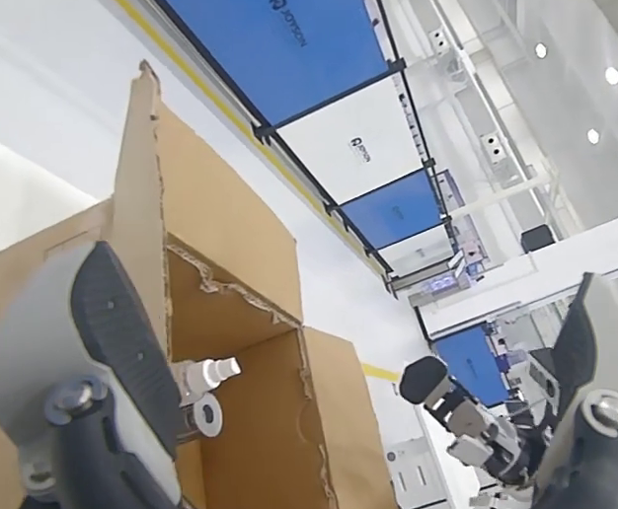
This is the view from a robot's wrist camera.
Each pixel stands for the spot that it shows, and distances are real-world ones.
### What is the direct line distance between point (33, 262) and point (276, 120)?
Approx. 304.7 centimeters.

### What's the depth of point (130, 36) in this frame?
Approx. 216.3 centimeters.

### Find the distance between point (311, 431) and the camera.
Approx. 53.0 centimeters.

